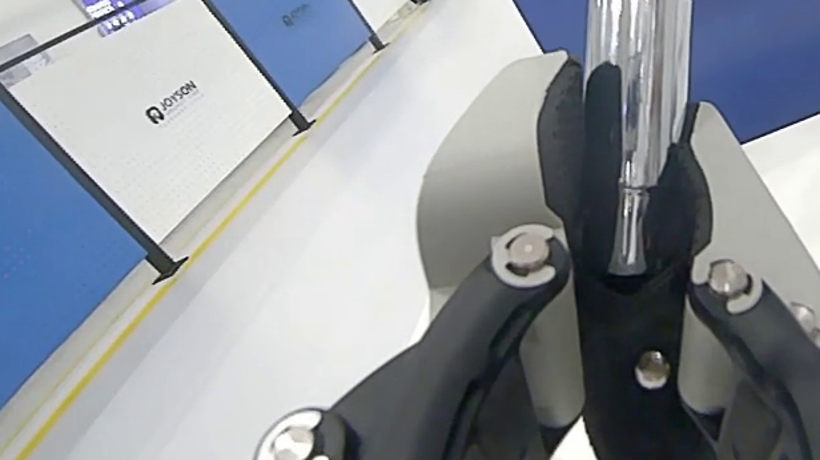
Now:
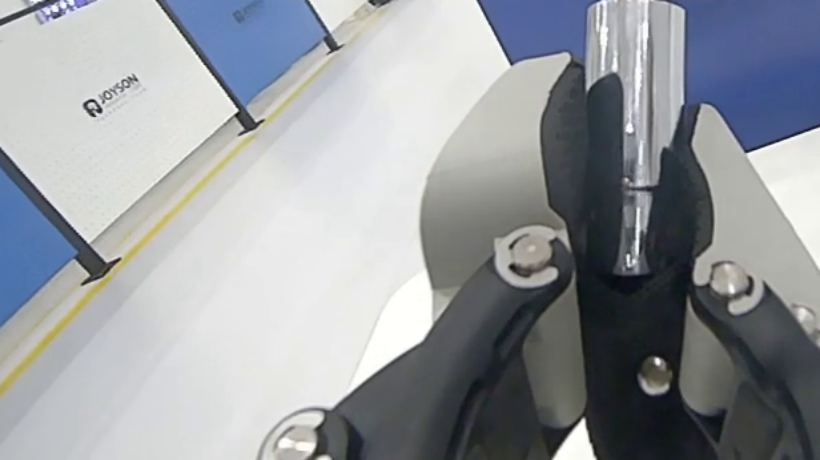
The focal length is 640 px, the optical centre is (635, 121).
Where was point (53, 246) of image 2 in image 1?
[125, 248]
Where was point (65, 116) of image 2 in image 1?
[129, 123]
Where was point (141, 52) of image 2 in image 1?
[197, 59]
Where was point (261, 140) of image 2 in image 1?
[314, 139]
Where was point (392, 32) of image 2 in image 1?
[434, 28]
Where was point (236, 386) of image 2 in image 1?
[300, 375]
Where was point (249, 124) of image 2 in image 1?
[302, 124]
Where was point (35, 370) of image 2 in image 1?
[112, 365]
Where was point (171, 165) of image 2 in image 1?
[231, 167]
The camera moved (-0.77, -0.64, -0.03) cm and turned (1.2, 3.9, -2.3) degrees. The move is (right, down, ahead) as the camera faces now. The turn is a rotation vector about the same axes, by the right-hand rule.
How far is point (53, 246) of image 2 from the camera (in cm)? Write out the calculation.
Match in image 1: (125, 248)
Lens distortion: too large to triangulate
Depth by eye ≈ 272.5 cm
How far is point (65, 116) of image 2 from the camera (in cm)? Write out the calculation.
Match in image 1: (129, 123)
Lens distortion: too large to triangulate
Depth by eye ≈ 296.7 cm
